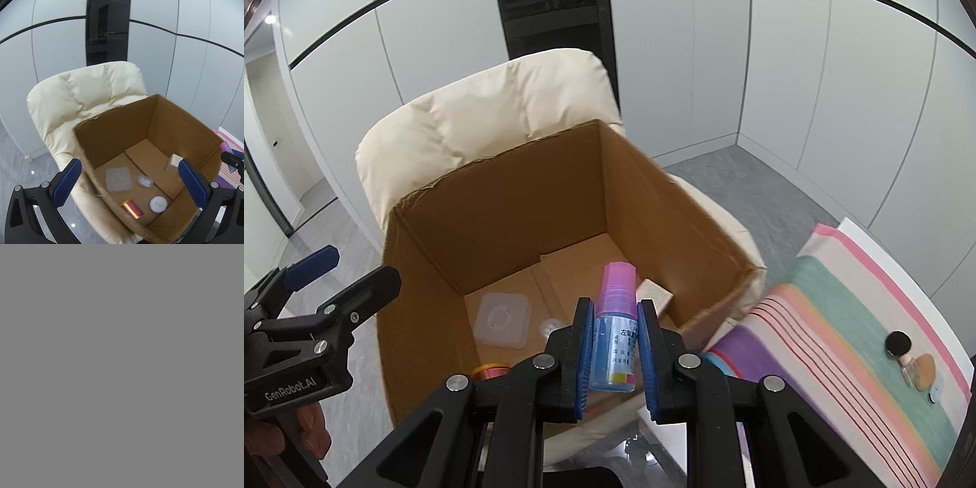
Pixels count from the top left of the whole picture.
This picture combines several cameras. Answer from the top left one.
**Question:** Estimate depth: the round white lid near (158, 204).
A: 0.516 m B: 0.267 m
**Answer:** B

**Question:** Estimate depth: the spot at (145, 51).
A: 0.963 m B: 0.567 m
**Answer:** A

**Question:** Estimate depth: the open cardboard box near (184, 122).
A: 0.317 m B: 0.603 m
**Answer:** A

